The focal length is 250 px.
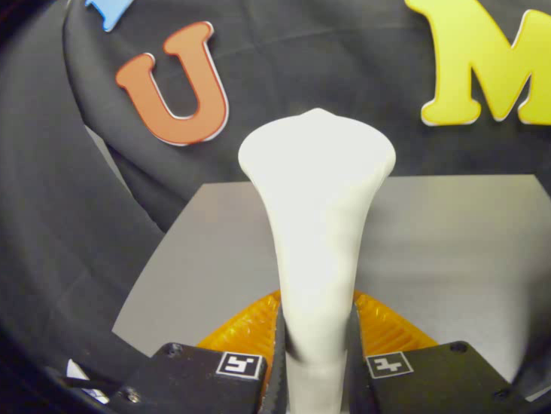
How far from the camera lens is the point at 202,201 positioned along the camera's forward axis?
13.94 inches

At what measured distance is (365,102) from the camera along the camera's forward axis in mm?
362

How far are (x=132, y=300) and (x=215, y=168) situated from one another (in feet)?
1.262

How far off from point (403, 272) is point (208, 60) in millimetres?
468

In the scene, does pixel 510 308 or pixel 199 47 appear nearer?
pixel 510 308

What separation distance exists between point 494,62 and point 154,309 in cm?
64.2

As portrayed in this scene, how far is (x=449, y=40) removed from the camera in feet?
0.743

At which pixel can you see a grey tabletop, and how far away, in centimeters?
(457,253), 18.3 centimeters

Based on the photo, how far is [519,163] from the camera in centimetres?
33.4

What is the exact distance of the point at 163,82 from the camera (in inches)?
15.78

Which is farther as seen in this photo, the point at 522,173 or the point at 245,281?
the point at 522,173

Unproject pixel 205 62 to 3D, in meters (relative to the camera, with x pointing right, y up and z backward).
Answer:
(-0.141, 0.291, -0.360)

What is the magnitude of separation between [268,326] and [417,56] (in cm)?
44.3

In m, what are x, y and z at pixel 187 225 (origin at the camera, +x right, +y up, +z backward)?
(-0.120, -0.029, -0.320)

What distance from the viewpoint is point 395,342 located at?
0.078 metres

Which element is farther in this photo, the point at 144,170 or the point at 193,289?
the point at 144,170

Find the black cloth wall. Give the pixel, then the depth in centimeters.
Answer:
[322,34], 28.8 centimeters

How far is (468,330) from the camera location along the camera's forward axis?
0.125 metres

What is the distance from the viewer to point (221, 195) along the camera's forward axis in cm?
35.3
